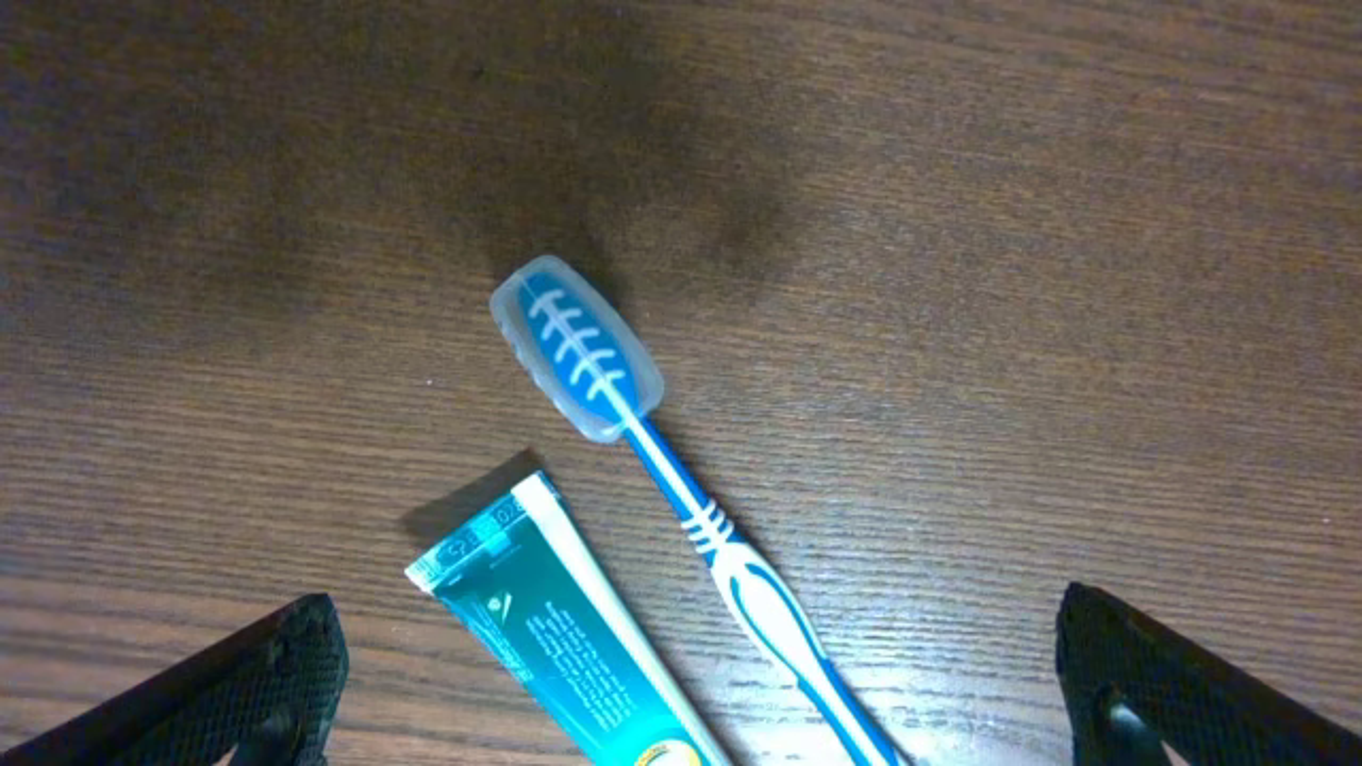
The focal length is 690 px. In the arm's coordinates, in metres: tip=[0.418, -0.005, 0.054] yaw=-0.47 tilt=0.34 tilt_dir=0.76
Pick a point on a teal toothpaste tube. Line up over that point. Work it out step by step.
Teal toothpaste tube: at (513, 575)
Going straight down, the gripper lands at: (644, 506)
Offset right in the picture: about -0.029 m
Offset up in the picture: about -0.012 m
Picture right, in the arm's axes = (cos(yaw), sin(yaw)) = (cos(-0.47), sin(-0.47)) = (0.892, -0.453)
Picture up, in the arm's axes = (-sin(yaw), cos(yaw)) = (0.453, 0.892)
Move = offset right * picture right + offset up * picture up = -0.029 * (0.892, -0.453) + (-0.012) * (0.453, 0.892) = (-0.031, 0.002) m
Target = tip + move = (0.418, -0.005) + (-0.031, 0.002) = (0.387, -0.003) m
Distance to move = sqrt((-0.031)^2 + 0.002^2) = 0.031 m
Already lined up (within 0.02 m)? 0.031 >= 0.02, so no
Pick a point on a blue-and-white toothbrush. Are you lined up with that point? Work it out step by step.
Blue-and-white toothbrush: at (579, 350)
Going straight down, the gripper lands at: (644, 506)
Offset right in the picture: about -0.013 m
Offset up in the picture: about 0.036 m
Picture right, in the arm's axes = (cos(yaw), sin(yaw)) = (cos(-0.47), sin(-0.47)) = (0.892, -0.453)
Picture up, in the arm's axes = (-sin(yaw), cos(yaw)) = (0.453, 0.892)
Move = offset right * picture right + offset up * picture up = -0.013 * (0.892, -0.453) + 0.036 * (0.453, 0.892) = (0.005, 0.038) m
Target = tip + move = (0.418, -0.005) + (0.005, 0.038) = (0.423, 0.033) m
Distance to move = sqrt(0.005^2 + 0.038^2) = 0.038 m
Lined up (within 0.02 m)? 0.038 >= 0.02, so no
